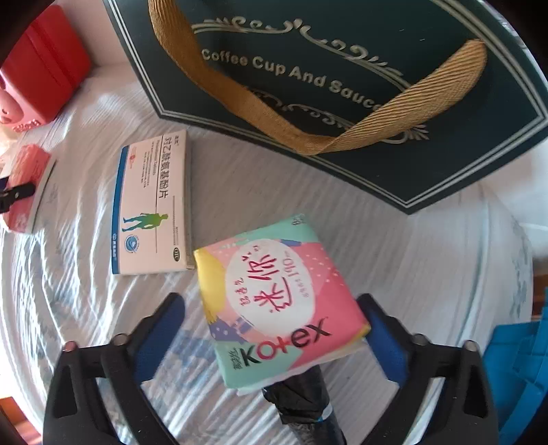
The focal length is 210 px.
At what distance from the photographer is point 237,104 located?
114mm

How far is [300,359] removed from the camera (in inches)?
3.12

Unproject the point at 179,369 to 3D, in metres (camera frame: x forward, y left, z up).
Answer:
(0.133, 0.074, -0.109)

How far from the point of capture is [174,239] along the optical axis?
0.459ft

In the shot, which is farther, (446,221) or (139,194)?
(446,221)

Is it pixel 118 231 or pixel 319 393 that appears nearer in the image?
pixel 319 393

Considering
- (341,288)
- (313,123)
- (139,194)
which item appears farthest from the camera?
(139,194)

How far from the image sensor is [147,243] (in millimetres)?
138

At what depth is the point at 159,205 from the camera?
14.3 cm

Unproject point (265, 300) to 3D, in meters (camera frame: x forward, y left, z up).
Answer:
(0.093, 0.002, -0.030)

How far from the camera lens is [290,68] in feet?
0.275

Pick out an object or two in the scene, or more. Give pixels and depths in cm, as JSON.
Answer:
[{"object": "white-and-blue medicine box", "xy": [150, 205], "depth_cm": 14.3}, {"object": "dark folded umbrella", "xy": [304, 407], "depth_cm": 10.8}, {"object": "colourful Kotex pack", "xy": [277, 301], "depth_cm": 9.2}, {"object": "dark gift bag", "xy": [342, 79], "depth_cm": 7.8}]

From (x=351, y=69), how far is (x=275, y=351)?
0.430 ft

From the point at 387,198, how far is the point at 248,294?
142mm

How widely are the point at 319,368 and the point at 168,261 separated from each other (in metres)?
0.128

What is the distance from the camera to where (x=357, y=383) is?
0.449 ft

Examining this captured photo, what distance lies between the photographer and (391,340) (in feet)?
0.220

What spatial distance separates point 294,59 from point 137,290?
190mm
